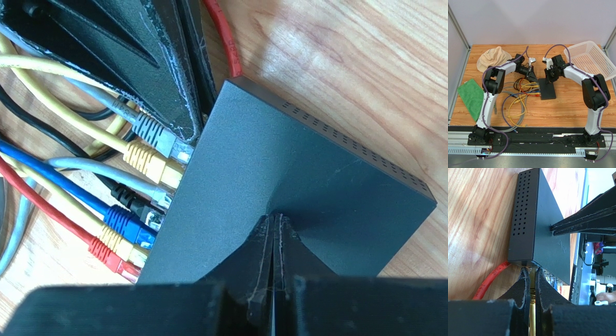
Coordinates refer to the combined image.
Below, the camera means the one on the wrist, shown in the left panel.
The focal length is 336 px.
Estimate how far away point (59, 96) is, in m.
0.207
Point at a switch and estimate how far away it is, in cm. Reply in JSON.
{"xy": [289, 179], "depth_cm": 14.2}
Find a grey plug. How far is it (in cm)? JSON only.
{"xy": [155, 131], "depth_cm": 15.7}
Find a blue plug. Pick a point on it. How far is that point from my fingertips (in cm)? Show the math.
Where the fingertips would meet: pixel (271, 224), depth ≈ 14.9 cm
Blue plug: pixel (133, 226), depth ≈ 18.2 cm
Forward = object depth − fingertip depth = 18.2 − 14.9 = 3.3 cm
Right of the fingertips ≈ -7.6 cm
Down from the fingertips ≈ 0.5 cm
Distance = √(forward² + right² + down²) = √(3.3² + (-7.6)² + 0.5²) = 8.3 cm
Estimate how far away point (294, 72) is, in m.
0.160
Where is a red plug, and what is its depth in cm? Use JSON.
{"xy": [113, 257], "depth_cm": 19.1}
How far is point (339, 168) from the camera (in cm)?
13.6
